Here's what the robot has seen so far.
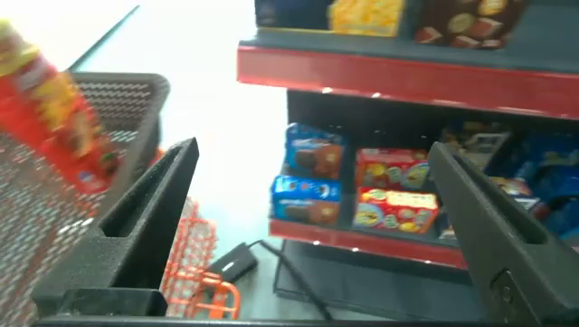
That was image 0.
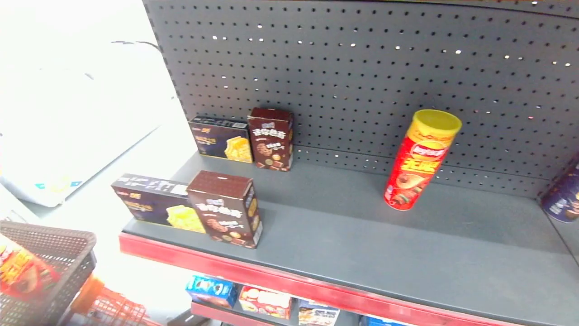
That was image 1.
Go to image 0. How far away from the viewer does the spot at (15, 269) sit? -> I'd say 0.32 metres.
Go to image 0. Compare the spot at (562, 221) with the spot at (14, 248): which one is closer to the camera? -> The spot at (14, 248), I think.
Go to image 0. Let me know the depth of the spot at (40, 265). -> I'd estimate 0.32 metres.
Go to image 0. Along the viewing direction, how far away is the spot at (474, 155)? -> I'd estimate 0.63 metres.
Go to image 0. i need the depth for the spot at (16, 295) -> I'd estimate 0.30 metres.
